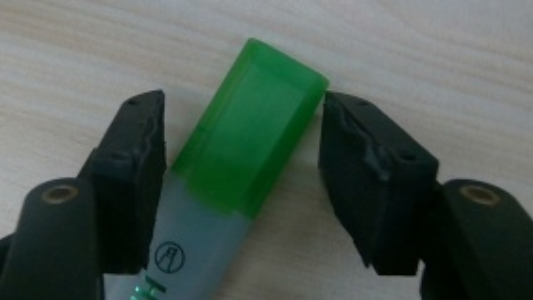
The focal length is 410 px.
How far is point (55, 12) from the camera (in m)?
0.124
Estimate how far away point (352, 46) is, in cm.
11.5
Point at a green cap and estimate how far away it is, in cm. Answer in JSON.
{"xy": [252, 133], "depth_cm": 10.6}
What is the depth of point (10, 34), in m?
0.124
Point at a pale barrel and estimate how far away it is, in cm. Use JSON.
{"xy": [186, 246], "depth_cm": 9.8}
